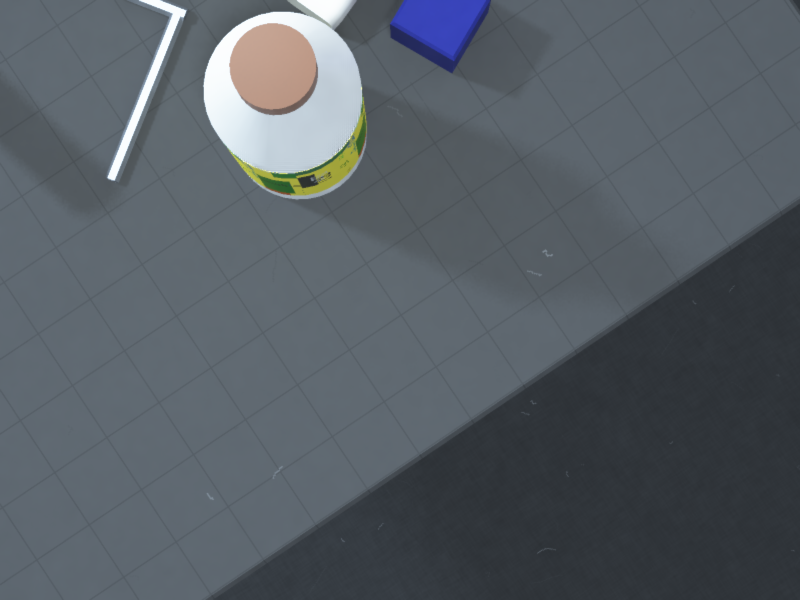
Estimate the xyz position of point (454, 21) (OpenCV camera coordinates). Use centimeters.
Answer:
(2.3, -11.7, 70.2)

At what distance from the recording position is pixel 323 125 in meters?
0.61

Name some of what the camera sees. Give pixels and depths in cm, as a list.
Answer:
- hex key (149, 82): 72.7 cm

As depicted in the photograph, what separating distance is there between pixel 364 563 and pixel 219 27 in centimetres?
78.9

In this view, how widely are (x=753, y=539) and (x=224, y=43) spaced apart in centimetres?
95.0

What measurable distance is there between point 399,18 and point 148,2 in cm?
11.3

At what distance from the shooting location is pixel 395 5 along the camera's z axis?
28.90 inches

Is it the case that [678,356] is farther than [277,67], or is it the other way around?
[678,356]

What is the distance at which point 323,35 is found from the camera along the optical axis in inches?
24.21

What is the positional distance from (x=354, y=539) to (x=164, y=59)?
2.563ft

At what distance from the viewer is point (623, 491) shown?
1444 millimetres

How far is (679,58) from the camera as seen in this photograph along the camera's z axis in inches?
28.85

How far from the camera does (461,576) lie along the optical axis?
1.44 metres

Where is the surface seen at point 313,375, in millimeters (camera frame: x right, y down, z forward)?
(-37, 33, 726)

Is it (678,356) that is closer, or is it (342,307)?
(342,307)

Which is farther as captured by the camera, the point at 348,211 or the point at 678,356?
the point at 678,356

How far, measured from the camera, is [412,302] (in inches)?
28.65

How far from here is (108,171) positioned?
2.385ft
